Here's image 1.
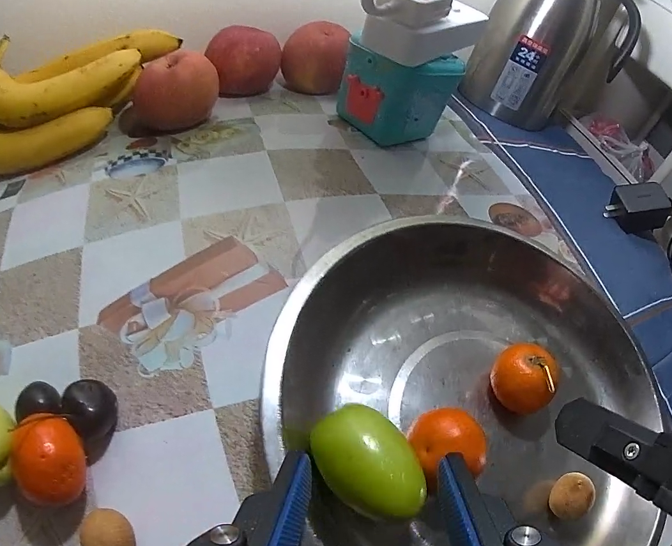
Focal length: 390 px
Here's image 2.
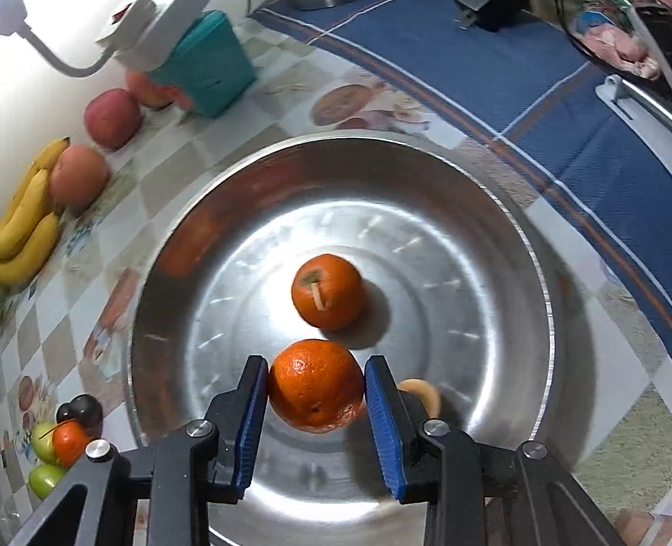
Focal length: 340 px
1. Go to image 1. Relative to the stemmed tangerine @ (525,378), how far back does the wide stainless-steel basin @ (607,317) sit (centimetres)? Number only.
4.0
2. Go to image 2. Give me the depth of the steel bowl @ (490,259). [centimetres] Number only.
15.5
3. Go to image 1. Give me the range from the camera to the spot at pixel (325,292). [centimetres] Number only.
18.1
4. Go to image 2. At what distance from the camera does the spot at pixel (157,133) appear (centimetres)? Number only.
30.7
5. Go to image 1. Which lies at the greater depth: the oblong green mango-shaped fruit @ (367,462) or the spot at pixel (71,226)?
spot at pixel (71,226)
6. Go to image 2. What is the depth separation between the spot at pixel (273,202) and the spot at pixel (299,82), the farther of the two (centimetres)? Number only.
5.6
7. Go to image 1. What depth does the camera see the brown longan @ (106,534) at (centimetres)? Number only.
10.5
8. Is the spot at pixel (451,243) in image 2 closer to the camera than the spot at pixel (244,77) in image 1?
Yes.
